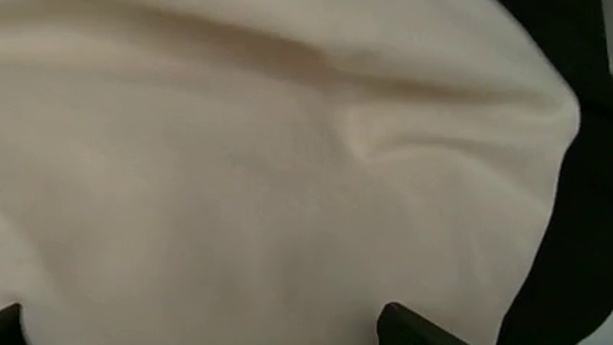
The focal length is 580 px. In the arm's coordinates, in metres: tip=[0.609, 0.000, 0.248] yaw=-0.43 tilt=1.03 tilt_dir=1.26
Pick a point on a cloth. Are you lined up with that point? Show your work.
Cloth: pixel (198, 123)
Spot straight below the gripper: (208, 312)
Gap right in the picture ≈ -0.001 m
Gap up in the picture ≈ 0.048 m
Picture right, in the arm's axes = (cos(yaw), sin(yaw)) = (cos(-0.43), sin(-0.43)) = (0.909, -0.417)
Picture up, in the arm's axes = (-sin(yaw), cos(yaw)) = (0.417, 0.909)
Move = gap right × picture right + gap up × picture up = -0.001 × (0.909, -0.417) + 0.048 × (0.417, 0.909) = (0.019, 0.044) m
Target = tip + move = (0.609, 0.000) + (0.019, 0.044) = (0.628, 0.044) m
Length of the move = √(0.019² + 0.044²) = 0.048 m
Lined up (within 0.02 m)? 0.048 ≥ 0.02, so no
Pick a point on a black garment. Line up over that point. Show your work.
Black garment: pixel (599, 228)
Spot straight below the gripper: (208, 312)
Gap right in the picture ≈ 0.156 m
Gap up in the picture ≈ 0.043 m
Picture right, in the arm's axes = (cos(yaw), sin(yaw)) = (cos(-0.43), sin(-0.43)) = (0.909, -0.417)
Picture up, in the arm's axes = (-sin(yaw), cos(yaw)) = (0.417, 0.909)
Move = gap right × picture right + gap up × picture up = 0.156 × (0.909, -0.417) + 0.043 × (0.417, 0.909) = (0.160, -0.026) m
Target = tip + move = (0.609, 0.000) + (0.160, -0.026) = (0.769, -0.026) m
Length of the move = √(0.160² + (-0.026)²) = 0.162 m
Lined up already (within 0.02 m)? 0.162 ≥ 0.02, so no
